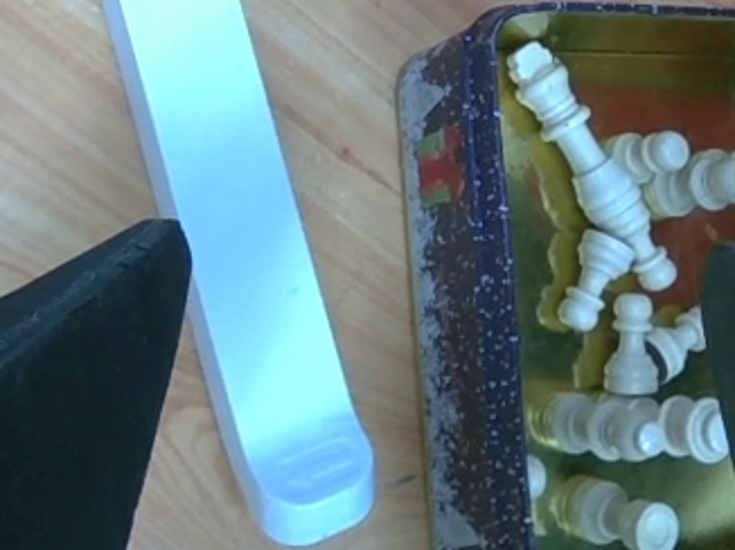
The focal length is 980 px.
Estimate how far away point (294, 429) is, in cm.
23.0
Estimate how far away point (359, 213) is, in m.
0.27
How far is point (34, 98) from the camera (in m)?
0.24
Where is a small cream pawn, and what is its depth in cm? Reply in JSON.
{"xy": [605, 251], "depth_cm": 27.7}
